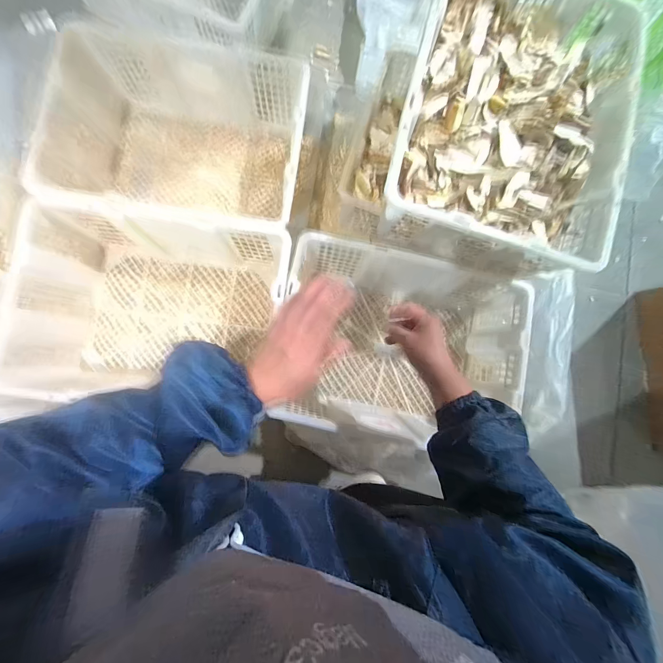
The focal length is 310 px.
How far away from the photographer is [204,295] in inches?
27.12

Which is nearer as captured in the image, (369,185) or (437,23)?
(437,23)

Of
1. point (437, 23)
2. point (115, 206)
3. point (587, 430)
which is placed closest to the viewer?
point (437, 23)

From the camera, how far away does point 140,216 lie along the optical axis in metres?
0.577

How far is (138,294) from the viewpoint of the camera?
68.8 cm

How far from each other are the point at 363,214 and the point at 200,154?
1.363 ft

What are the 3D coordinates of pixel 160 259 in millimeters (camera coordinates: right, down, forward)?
(-383, -162, 695)

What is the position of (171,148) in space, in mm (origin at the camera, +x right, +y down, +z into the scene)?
(-373, -426, 722)

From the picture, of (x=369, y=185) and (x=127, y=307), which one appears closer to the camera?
(x=369, y=185)

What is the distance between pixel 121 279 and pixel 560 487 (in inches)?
41.16

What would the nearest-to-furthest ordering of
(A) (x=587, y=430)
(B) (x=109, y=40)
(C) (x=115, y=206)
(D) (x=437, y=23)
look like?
(D) (x=437, y=23) < (C) (x=115, y=206) < (B) (x=109, y=40) < (A) (x=587, y=430)

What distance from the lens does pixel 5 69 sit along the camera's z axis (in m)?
0.703

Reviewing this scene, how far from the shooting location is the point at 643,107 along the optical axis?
2.286ft

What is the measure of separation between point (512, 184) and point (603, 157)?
172mm

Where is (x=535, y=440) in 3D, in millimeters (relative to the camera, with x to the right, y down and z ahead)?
(447, 239, 678)

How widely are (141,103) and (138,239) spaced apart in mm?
313

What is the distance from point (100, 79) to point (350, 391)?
843mm

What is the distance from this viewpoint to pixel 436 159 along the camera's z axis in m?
0.475

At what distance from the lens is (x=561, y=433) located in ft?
2.226

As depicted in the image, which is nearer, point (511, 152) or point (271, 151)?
point (511, 152)

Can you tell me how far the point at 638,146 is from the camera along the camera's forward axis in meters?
0.691

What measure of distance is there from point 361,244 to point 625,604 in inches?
21.29

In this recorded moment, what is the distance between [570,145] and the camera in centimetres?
49.4
